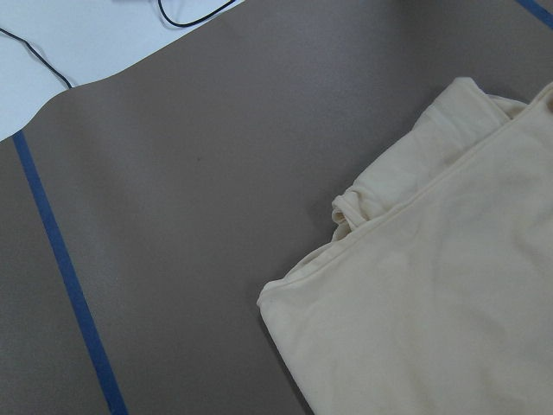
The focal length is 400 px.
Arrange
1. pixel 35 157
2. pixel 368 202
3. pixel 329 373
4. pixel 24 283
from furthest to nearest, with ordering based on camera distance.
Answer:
pixel 35 157 → pixel 24 283 → pixel 368 202 → pixel 329 373

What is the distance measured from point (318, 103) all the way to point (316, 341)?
173 mm

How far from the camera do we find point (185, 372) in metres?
0.25

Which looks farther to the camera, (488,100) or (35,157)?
(35,157)

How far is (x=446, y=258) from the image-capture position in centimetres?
25.0

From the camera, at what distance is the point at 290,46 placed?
330mm

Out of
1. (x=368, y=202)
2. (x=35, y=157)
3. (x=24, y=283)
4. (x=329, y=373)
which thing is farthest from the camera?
(x=35, y=157)

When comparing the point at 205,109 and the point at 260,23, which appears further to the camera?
the point at 260,23

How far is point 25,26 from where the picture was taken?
0.54 metres

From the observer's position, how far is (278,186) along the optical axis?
0.29 metres

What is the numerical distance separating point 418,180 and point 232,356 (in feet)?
0.54

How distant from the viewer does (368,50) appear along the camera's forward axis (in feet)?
1.04

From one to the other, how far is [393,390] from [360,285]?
6.1 cm

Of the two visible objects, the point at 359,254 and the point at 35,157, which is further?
the point at 35,157

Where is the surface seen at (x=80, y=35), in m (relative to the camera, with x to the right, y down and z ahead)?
(-0.253, -0.226, 0.517)

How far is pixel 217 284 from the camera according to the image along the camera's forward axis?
267 millimetres

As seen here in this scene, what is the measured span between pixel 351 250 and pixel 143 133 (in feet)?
0.62

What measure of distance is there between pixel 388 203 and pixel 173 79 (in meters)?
0.20

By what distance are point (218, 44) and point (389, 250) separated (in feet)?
0.73

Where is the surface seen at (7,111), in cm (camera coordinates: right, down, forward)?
(-32.8, -11.9, 48.6)

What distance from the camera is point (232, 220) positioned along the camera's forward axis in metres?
0.28

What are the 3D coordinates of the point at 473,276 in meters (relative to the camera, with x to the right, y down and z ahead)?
(0.120, 0.040, 0.244)

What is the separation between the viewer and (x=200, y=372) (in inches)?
9.77
